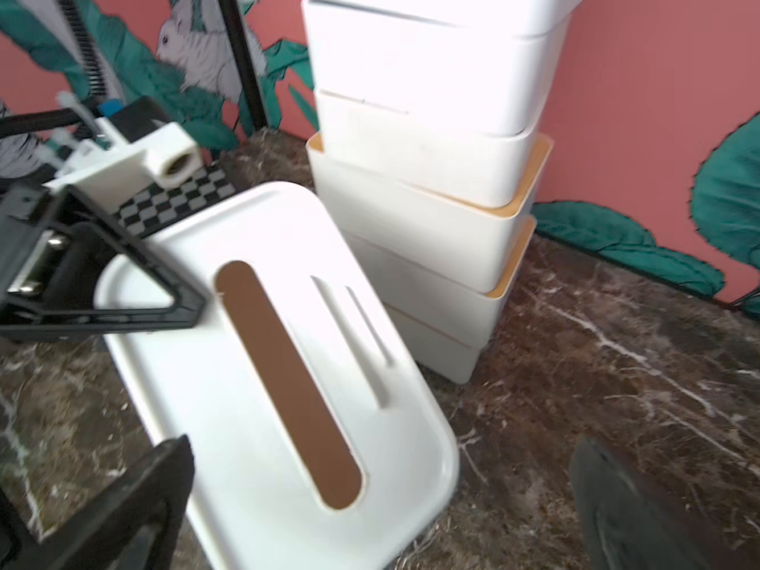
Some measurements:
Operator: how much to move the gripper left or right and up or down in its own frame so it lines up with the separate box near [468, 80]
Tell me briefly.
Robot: It's 2.2 in right and 2.5 in up.
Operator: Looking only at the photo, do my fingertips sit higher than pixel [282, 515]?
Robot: Yes.
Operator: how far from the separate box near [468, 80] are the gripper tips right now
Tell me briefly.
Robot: The separate box near [468, 80] is 8.6 in away.
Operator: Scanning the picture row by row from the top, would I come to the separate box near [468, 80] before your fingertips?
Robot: Yes.
